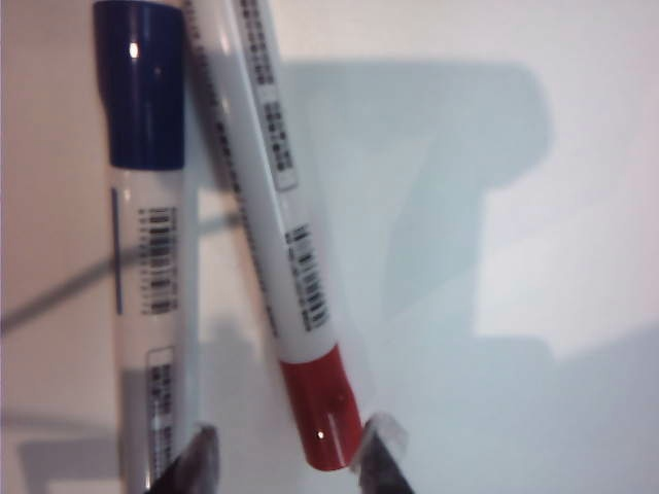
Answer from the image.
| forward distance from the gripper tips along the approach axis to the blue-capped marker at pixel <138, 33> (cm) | 3.2 |
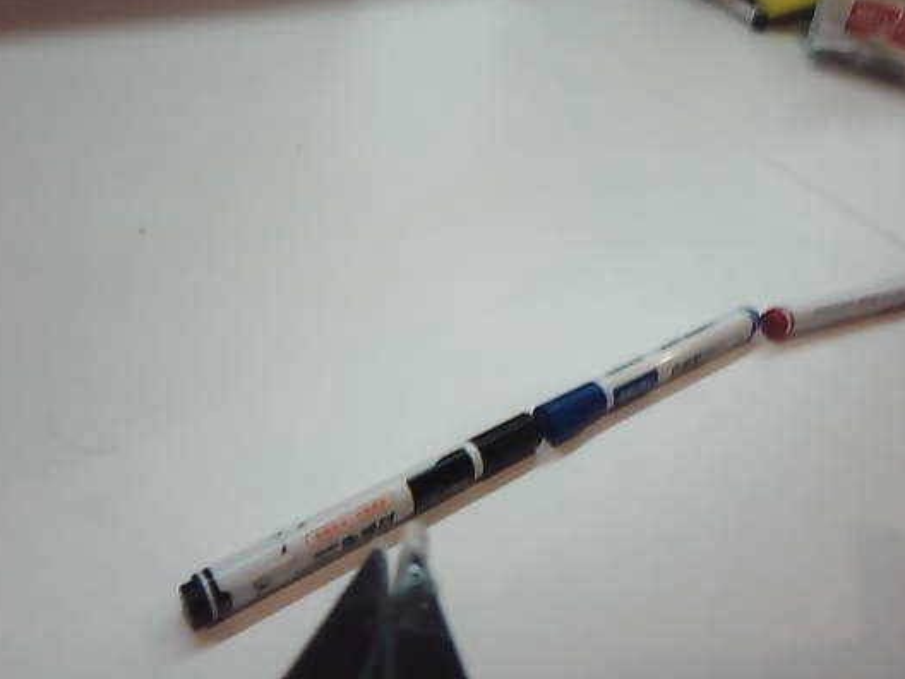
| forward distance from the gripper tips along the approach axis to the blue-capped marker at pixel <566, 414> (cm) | 18.9 |
